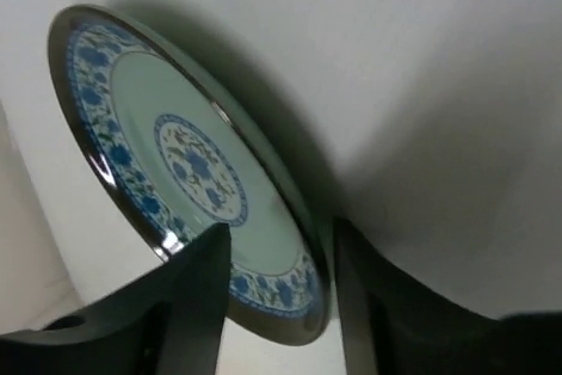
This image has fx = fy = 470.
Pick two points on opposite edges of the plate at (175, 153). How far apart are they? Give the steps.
Actual size ≈ 14.3 cm
Edge pixels: (64, 11), (319, 334)
Size in the image = sqrt((319 - 64)^2 + (334 - 11)^2) = 412 px
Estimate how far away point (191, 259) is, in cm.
10.6
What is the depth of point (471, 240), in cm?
11.5
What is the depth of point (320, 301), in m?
0.16
